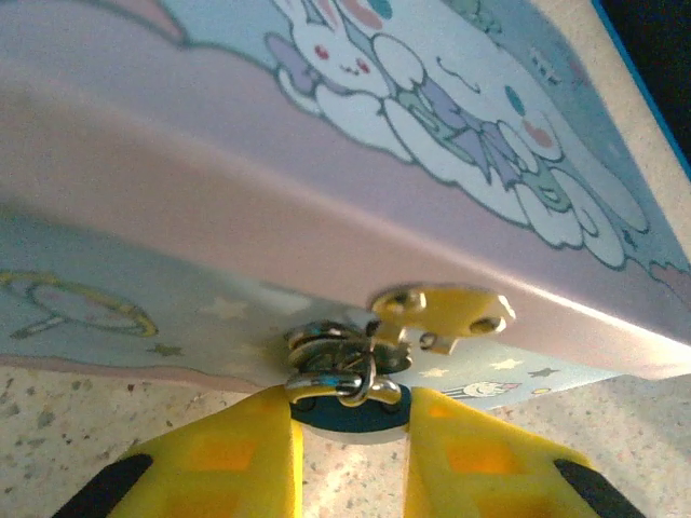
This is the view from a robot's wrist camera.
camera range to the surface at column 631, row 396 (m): 0.261
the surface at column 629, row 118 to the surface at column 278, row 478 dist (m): 0.487
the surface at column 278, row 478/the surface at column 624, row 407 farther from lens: surface at column 624, row 407
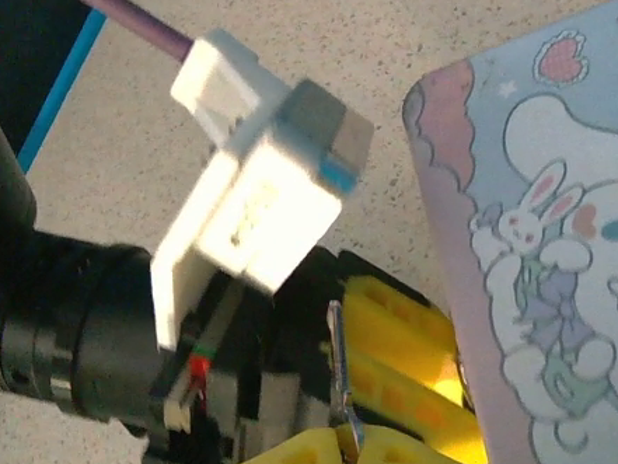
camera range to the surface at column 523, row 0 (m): 0.284
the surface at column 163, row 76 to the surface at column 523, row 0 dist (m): 0.319
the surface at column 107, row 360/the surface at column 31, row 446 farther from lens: surface at column 31, row 446
